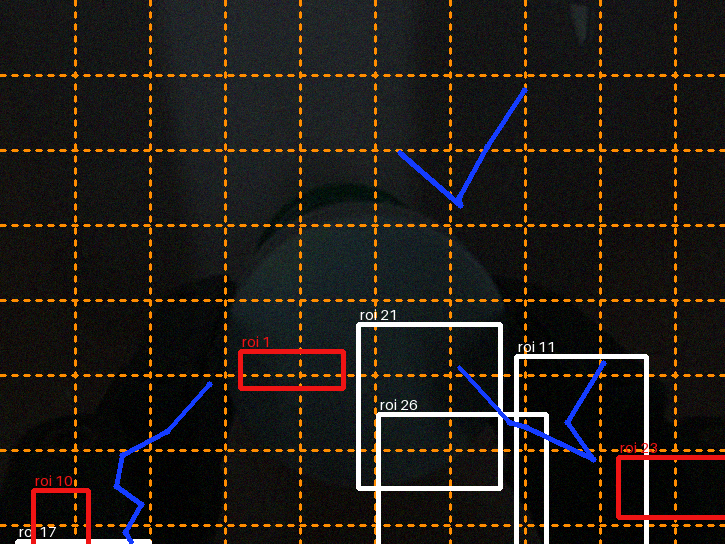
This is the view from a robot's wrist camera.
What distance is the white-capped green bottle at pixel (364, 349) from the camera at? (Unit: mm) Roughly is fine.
89 millimetres
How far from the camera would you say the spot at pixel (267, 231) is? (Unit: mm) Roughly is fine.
156 millimetres
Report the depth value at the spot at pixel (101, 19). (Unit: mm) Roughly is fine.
138 millimetres
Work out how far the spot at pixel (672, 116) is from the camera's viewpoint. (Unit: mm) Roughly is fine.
164 millimetres
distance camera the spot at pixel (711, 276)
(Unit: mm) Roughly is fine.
182 millimetres
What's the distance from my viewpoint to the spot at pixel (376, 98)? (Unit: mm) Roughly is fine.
153 millimetres
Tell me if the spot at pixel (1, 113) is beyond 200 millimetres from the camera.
no
